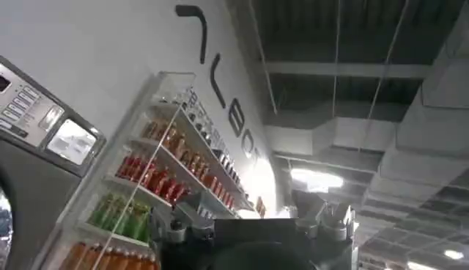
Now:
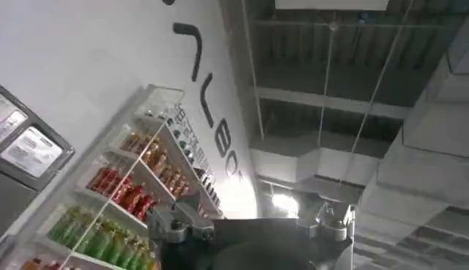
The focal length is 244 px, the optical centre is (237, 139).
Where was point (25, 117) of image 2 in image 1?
[62, 111]
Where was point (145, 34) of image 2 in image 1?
[150, 21]
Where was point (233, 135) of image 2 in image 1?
[246, 113]
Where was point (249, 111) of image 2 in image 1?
[260, 87]
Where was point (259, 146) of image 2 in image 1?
[273, 122]
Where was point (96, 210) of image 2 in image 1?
[127, 196]
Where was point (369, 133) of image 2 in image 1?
[385, 98]
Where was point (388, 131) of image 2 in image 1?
[405, 93]
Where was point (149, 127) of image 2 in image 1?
[165, 113]
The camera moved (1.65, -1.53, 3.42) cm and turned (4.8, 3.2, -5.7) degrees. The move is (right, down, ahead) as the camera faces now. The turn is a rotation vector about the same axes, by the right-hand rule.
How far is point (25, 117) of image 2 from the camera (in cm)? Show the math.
Match in image 1: (62, 111)
Lens distortion: small
With the camera's turn undone = (62, 111) rotated by (-4.8, -3.2, 5.7) degrees = (45, 112)
Shift in x = 45 - 25 = 20 px
Pixels from centre = 45 - 237 = -192 px
Depth = (focal length · move right - pixels from centre · move ahead) / shift = (244 · 1.65 - (-192) · 3.42) / 20 = (402.6 - (-656.64)) / 20 = 1059.24 / 20 = 53.0 cm
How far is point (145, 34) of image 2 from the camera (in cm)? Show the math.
Match in image 1: (150, 21)
Lens distortion: small
With the camera's turn undone = (150, 21) rotated by (-4.8, -3.2, 5.7) degrees = (149, 35)
Shift in x = 149 - 145 = 4 px, too small to triangulate
Estimated depth ≈ 182.7 cm
